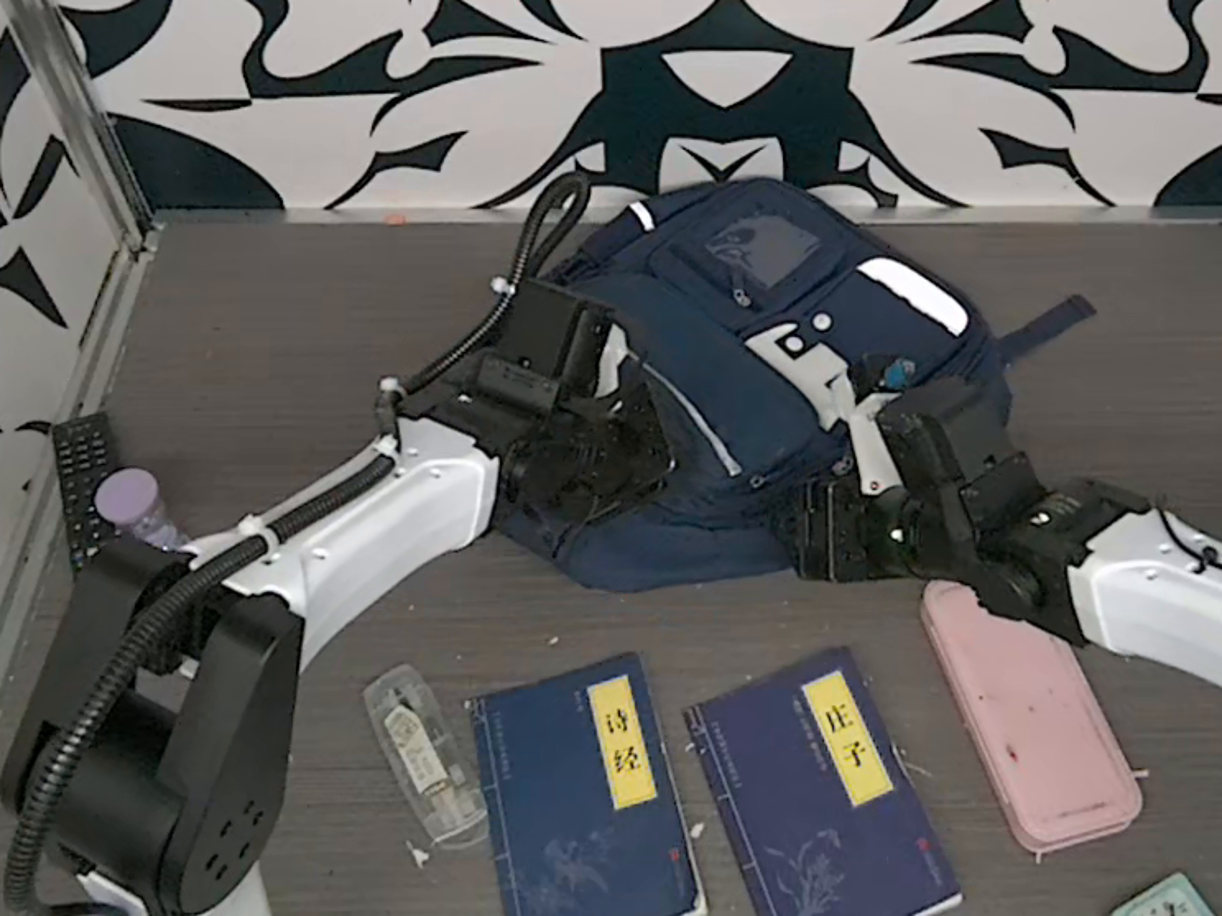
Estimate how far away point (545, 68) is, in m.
1.160
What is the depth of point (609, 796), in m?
0.865
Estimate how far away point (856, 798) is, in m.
0.859
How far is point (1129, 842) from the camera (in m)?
0.855
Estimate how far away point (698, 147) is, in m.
1.236
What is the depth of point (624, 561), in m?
0.919
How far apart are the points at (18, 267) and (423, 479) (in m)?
0.661
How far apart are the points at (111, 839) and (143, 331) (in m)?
0.809
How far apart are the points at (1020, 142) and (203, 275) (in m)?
0.824
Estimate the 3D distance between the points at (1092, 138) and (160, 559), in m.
1.001
